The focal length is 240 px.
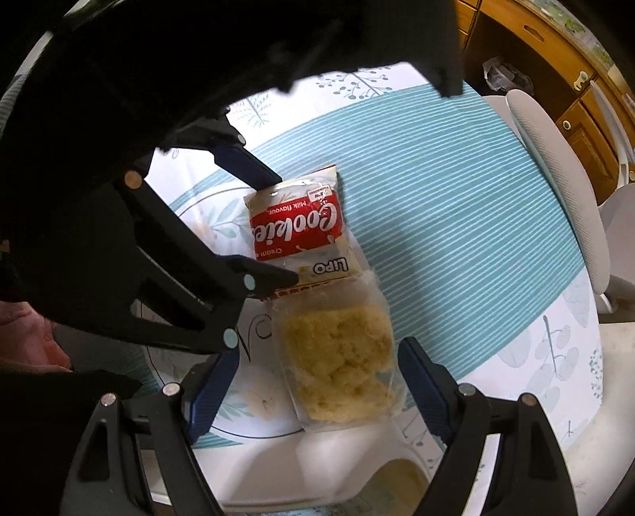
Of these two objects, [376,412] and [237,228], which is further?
[237,228]

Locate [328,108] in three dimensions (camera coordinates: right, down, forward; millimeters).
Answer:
(8, -140, 171)

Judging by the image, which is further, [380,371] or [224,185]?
[224,185]

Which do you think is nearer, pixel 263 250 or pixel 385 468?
pixel 385 468

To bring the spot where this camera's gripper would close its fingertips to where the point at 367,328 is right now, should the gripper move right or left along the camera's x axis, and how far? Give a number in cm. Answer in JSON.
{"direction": "right", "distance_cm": 2.4}

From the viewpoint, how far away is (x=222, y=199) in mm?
173

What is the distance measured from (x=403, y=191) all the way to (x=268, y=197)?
0.307 feet

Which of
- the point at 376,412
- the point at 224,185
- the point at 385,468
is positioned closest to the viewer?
the point at 385,468

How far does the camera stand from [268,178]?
0.485 feet

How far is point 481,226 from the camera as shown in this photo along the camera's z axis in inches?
5.75

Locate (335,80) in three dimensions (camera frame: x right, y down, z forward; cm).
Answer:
(1.5, -18.1, 17.4)

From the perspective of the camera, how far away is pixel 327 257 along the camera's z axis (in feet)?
0.470

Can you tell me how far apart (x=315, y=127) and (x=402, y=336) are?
0.556 feet

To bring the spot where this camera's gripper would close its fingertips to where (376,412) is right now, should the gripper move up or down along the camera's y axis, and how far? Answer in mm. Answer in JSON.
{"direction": "down", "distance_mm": 40}

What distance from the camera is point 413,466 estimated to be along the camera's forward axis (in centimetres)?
7.4

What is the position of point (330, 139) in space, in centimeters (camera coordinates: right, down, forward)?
(0.9, -10.3, 16.7)

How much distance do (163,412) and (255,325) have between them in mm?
102

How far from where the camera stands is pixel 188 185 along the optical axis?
0.180 m

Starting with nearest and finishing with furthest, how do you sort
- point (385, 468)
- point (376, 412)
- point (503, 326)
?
1. point (385, 468)
2. point (376, 412)
3. point (503, 326)

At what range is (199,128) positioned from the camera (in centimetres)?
9.2

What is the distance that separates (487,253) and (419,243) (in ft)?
0.181

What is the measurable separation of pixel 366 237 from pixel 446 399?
0.112 m

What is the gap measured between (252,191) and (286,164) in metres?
0.033

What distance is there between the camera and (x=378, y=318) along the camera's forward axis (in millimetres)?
124

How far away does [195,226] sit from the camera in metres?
0.174

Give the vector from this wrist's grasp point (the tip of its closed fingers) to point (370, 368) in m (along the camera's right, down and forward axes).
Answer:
(0.026, 0.014, -0.009)

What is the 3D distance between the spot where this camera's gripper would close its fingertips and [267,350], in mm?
47
